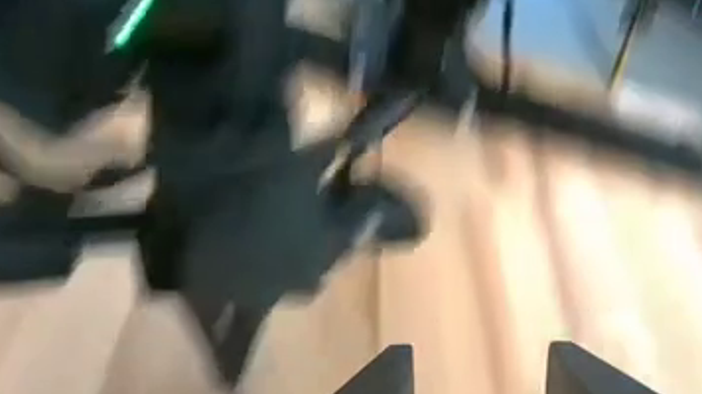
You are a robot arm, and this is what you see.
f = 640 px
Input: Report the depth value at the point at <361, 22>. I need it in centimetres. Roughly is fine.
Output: It's roughly 66 cm from the lens.
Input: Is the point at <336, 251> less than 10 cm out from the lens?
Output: no
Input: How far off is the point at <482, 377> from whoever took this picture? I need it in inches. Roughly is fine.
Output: It's 15 in away.
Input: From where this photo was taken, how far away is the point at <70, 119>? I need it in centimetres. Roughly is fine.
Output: Looks like 20 cm.
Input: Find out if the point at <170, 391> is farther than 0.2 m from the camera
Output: yes
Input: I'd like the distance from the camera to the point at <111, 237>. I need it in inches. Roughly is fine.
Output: Roughly 10 in from the viewpoint.
